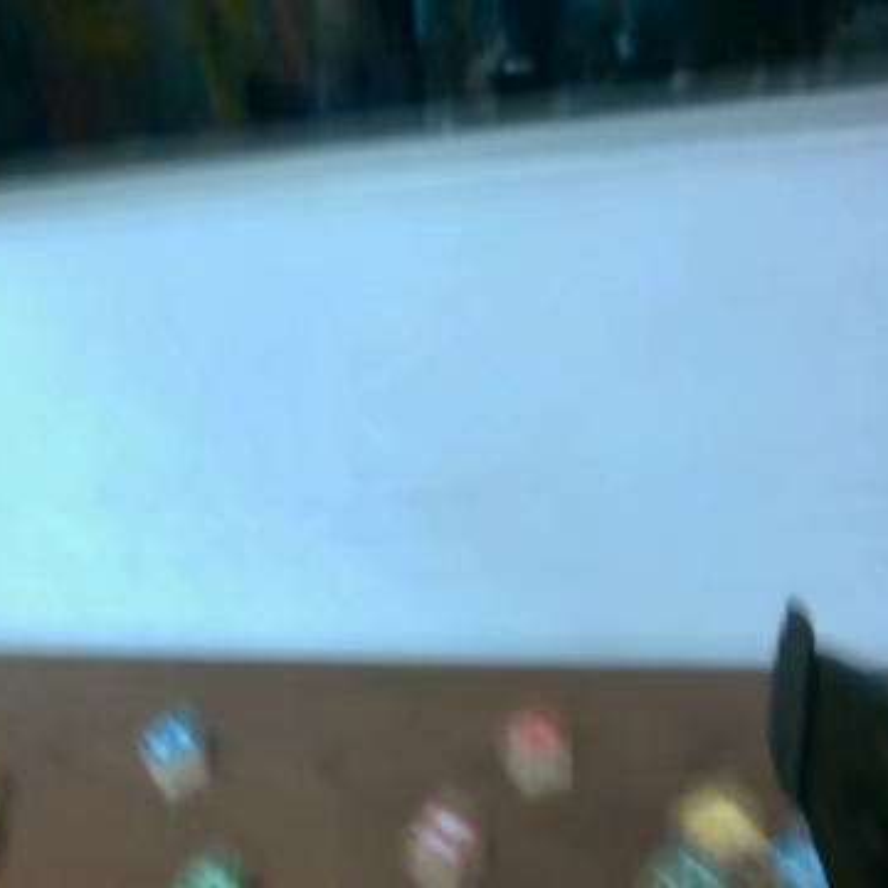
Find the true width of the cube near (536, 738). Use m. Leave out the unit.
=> 0.043
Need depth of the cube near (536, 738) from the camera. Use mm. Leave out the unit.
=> 508
